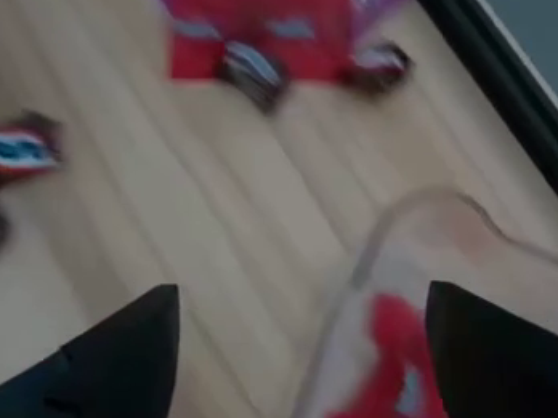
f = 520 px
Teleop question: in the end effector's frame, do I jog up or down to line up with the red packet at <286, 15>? up
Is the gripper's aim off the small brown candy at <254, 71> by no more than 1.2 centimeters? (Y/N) N
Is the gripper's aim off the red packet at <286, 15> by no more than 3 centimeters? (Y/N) N
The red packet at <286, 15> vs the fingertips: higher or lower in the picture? higher
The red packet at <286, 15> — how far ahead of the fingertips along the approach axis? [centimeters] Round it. 24 centimeters
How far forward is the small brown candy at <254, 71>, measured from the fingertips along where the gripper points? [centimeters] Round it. 21 centimeters
